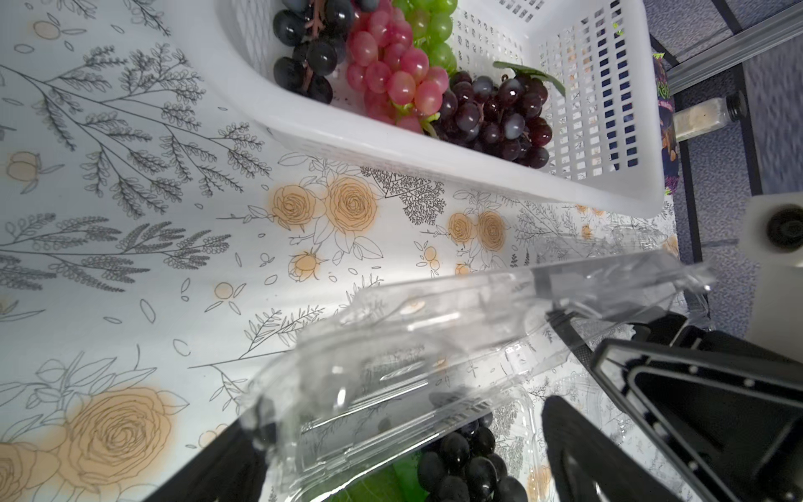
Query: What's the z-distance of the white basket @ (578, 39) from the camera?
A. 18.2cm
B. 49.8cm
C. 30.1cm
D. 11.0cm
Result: C. 30.1cm
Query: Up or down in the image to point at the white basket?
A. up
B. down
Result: A. up
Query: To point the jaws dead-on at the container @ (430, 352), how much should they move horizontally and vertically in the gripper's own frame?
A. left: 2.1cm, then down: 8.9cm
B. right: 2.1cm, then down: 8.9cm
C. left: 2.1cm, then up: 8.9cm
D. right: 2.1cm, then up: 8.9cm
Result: B. right: 2.1cm, then down: 8.9cm
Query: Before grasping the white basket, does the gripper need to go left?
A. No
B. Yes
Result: A. No
